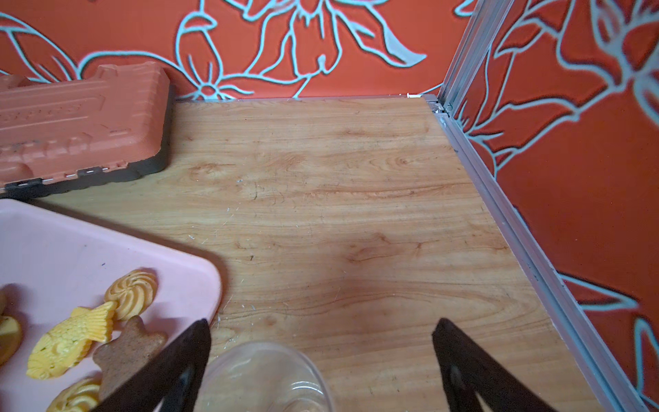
Suppose a sheet of paper hides the photo's left half. Would most of the tan round cookie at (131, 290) be hidden?
A: yes B: no
=> A
If the gripper must move toward the tan round cookie, should it shift right or left in the camera image?
A: left B: right
=> A
